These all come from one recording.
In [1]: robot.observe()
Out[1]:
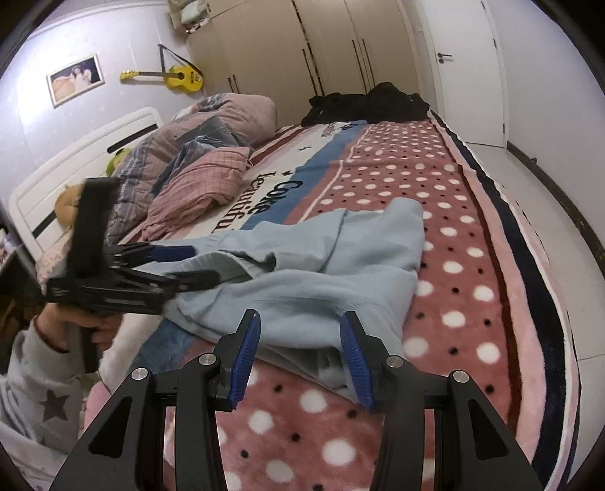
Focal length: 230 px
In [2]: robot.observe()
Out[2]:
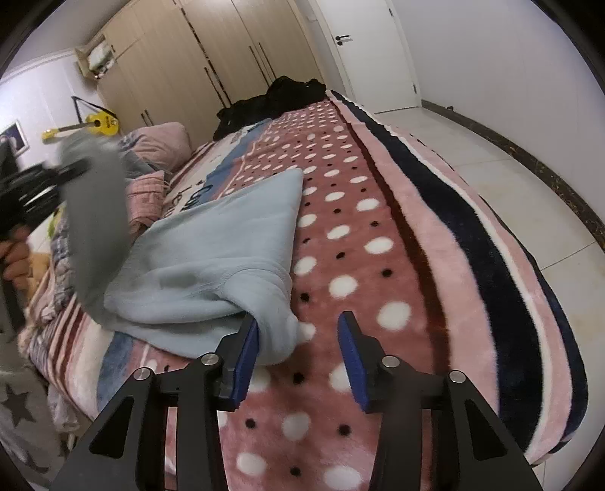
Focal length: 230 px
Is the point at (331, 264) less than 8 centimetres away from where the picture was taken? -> nope
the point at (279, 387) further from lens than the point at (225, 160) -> nope
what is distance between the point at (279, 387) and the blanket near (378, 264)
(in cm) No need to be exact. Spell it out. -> ten centimetres
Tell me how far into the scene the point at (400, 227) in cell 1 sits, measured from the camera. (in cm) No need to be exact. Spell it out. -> twenty-one centimetres
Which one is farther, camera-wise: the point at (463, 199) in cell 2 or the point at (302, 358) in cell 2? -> the point at (463, 199) in cell 2
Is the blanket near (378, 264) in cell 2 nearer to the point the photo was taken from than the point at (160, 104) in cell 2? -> yep
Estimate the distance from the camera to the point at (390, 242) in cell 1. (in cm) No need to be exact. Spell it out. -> twenty centimetres
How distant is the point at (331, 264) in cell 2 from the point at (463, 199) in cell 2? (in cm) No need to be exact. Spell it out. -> thirteen centimetres
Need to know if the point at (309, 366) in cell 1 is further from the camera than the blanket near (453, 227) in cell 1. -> nope
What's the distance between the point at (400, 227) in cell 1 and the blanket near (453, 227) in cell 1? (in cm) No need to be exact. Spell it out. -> eight centimetres
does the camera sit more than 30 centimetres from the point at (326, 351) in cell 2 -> nope
